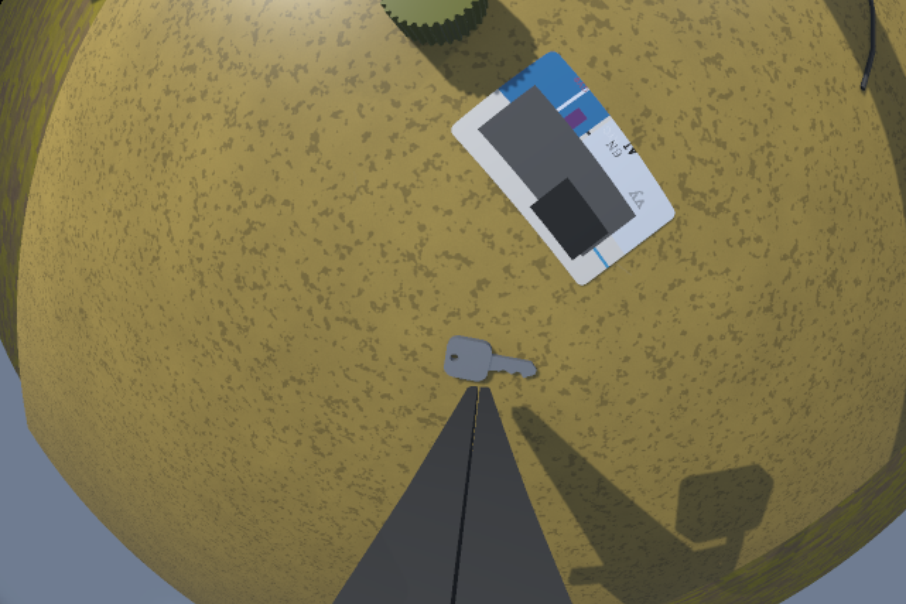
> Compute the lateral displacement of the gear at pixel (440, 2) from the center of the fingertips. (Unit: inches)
Left: 0.5 in.
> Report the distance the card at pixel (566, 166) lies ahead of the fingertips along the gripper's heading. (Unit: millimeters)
19 mm.
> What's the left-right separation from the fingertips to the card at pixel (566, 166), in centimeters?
Right: 3.5 cm.
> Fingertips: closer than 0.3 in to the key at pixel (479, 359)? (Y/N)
N.
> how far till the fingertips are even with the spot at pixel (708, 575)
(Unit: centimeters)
2.6 cm.
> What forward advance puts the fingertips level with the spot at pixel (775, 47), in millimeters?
18 mm.
